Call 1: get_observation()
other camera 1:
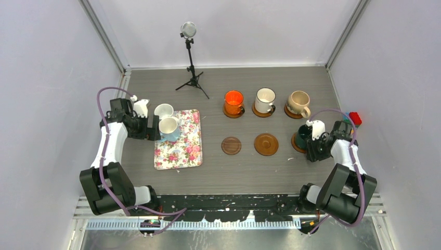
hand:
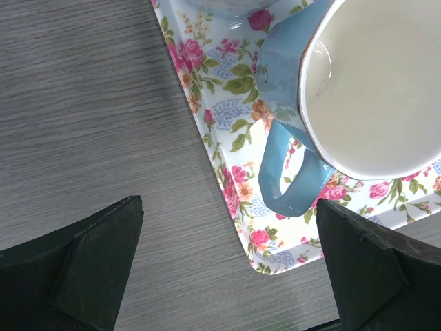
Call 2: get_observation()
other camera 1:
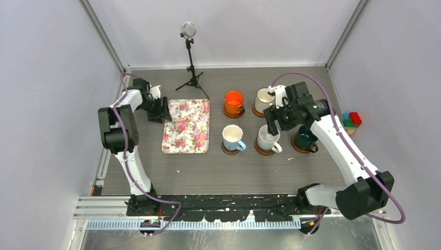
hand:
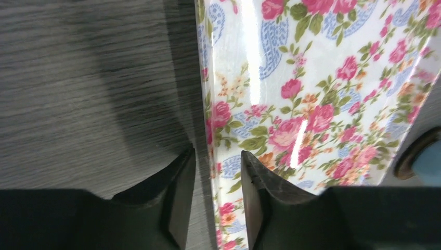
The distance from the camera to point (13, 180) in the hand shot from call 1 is 0.224 metres.
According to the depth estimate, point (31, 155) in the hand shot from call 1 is 0.219 metres from the camera.
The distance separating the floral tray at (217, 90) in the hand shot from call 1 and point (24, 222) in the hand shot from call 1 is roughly 0.181 metres.
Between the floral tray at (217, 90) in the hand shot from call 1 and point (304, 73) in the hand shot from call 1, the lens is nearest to point (304, 73) in the hand shot from call 1.
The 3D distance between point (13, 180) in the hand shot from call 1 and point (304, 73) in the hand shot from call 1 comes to 0.222 metres.
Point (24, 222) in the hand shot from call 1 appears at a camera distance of 0.235 metres.
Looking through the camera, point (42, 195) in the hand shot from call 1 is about 0.230 metres away.
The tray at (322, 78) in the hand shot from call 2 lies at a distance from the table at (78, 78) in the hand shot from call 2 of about 0.152 metres.
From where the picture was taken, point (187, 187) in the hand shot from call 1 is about 0.242 metres away.
